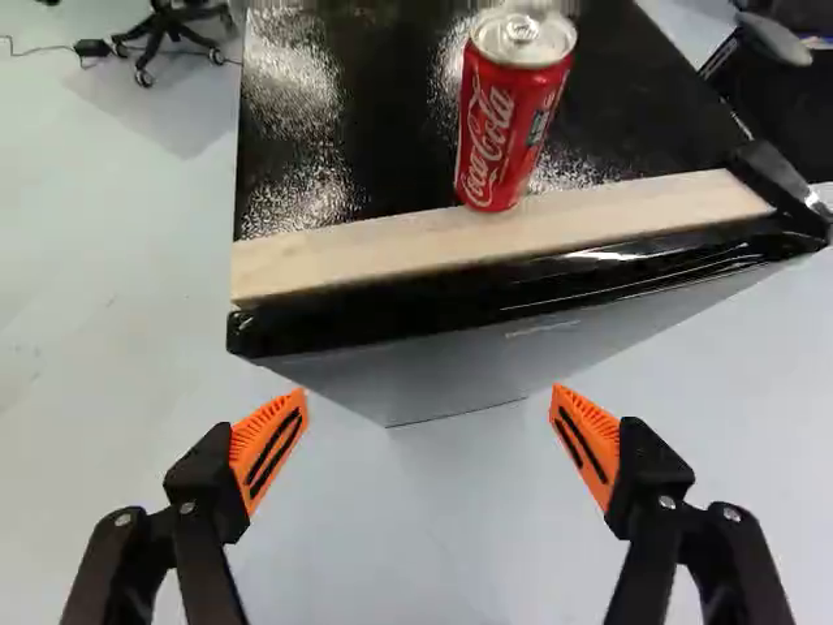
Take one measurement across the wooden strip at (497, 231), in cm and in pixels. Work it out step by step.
Physical size ≈ 42.0 cm
Edges: (231, 275), (751, 190)
Size in pixels = √((751 - 231)² + (275 - 190)²) = 527 px
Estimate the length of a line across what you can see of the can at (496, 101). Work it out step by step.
Physical size ≈ 5.5 cm
Edges: (460, 90), (552, 118)
Size in pixels = √((552 - 460)² + (118 - 90)²) = 96 px
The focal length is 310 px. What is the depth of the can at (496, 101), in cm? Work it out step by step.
Distance = focal length × physical size / size in pixels = 310 × 5.5 / 96 = 17.8 cm
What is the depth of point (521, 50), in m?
0.152
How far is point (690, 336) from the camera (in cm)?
105.7
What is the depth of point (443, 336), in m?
0.231
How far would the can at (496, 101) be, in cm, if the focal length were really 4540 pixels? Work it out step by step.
Distance = focal length × physical size / size in pixels = 4540 × 5.5 / 96 = 260.1 cm
